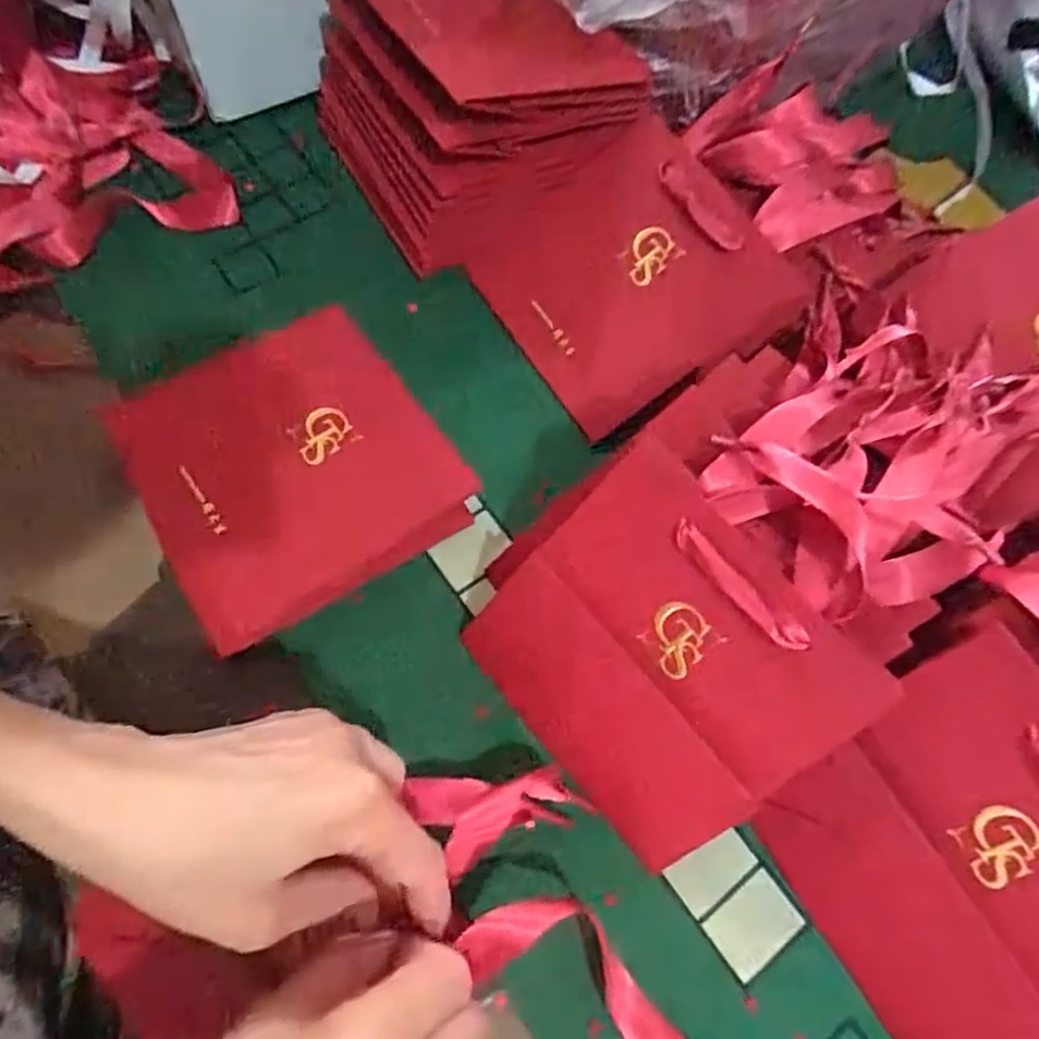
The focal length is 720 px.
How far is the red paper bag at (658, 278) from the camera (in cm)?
40.8
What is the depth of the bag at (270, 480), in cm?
36.8
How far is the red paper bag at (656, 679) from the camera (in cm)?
31.2
